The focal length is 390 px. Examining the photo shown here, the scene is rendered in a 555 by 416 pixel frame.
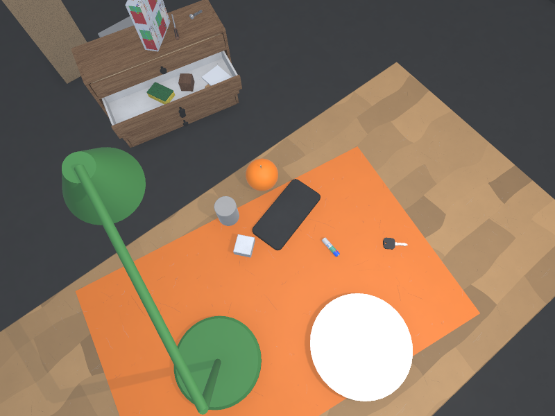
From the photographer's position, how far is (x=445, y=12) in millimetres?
2198

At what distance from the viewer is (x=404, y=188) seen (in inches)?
32.72

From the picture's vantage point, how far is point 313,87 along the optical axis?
2.03 meters

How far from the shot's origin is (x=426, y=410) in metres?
0.68

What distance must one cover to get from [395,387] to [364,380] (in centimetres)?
5.2

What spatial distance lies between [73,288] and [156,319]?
0.42 m

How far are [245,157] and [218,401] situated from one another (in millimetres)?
1344

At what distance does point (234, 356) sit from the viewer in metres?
0.70

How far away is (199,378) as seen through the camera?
68.3 cm

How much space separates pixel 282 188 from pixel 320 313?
0.27 m

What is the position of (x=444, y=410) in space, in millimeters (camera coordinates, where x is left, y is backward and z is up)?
(-623, -1461, -757)

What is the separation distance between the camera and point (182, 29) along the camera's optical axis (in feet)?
5.14

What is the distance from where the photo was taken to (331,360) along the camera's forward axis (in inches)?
27.51

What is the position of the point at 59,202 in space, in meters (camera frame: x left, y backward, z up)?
(1.012, -1.815, 0.027)

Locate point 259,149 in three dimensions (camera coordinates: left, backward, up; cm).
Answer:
(8.9, -189.6, 28.4)

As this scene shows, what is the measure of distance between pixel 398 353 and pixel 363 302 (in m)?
0.10

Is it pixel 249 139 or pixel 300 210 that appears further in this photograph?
pixel 249 139

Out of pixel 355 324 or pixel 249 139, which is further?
pixel 249 139

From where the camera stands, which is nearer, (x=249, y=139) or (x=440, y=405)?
(x=440, y=405)

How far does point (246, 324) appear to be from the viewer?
2.405 ft

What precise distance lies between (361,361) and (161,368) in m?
0.36
